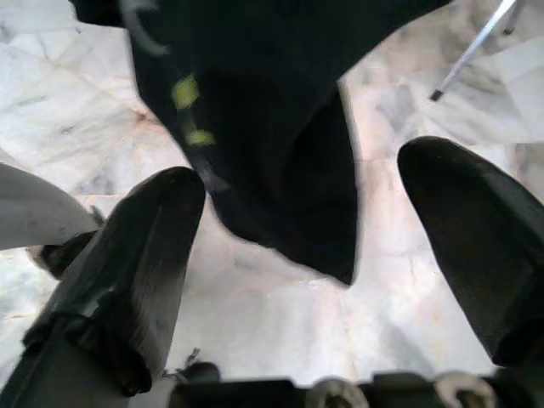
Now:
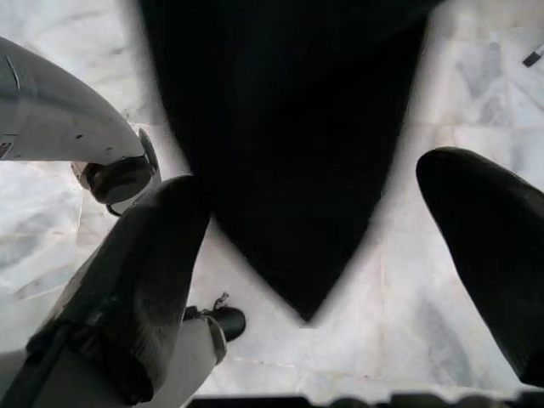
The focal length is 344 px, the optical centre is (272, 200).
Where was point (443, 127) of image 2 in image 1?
[374, 162]
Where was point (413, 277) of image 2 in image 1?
[371, 301]
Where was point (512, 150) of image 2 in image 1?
hidden
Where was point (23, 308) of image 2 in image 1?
out of view
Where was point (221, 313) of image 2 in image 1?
[193, 368]
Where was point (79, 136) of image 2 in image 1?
[32, 223]
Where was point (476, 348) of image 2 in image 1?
[438, 358]
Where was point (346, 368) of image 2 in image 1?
hidden
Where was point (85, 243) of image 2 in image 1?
hidden
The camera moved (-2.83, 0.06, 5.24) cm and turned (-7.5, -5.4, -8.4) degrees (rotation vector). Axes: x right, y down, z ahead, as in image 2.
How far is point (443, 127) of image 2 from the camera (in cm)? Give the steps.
In image 1: (374, 162)
Lens distortion: small
Without the rotation = (374, 162) rotated by (7.5, 5.4, 8.4) degrees = (421, 132)
Parallax in x = 421 - 443 = -22 px
Pixels from centre = 421 - 272 = 149 px
Depth = (focal length · move right - pixels from centre · move ahead) / parallax = (344 · (-2.83) - 149 · 5.24) / (-22) = (-973.52 - 780.76) / (-22) = -1754.28 / (-22) = 79.7 cm
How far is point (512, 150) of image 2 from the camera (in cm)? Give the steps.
In image 1: hidden, so can't triangulate
Estimated depth ≈ 80.8 cm
